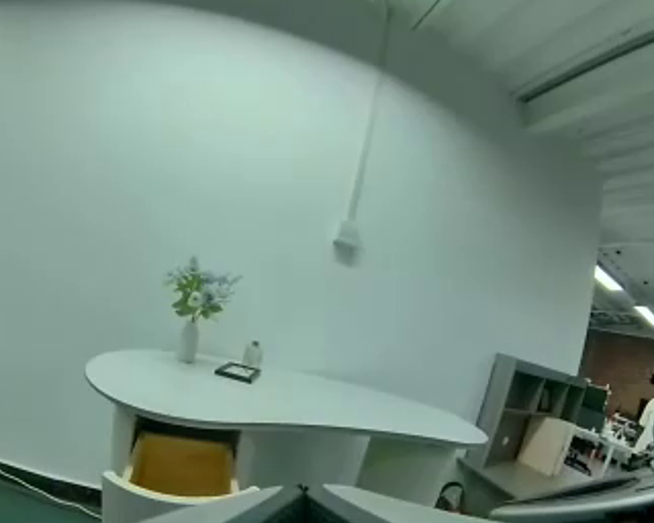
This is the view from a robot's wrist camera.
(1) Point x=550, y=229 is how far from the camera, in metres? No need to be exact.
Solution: 1.72 metres
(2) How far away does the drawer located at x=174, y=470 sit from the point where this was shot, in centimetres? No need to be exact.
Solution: 56 centimetres
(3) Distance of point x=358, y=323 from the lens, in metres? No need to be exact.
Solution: 1.24 metres
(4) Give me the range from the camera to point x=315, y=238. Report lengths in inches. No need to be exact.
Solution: 48 inches
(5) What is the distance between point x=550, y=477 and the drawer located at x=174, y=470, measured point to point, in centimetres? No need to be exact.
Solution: 192 centimetres
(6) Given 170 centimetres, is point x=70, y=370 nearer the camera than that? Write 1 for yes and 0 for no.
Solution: 1
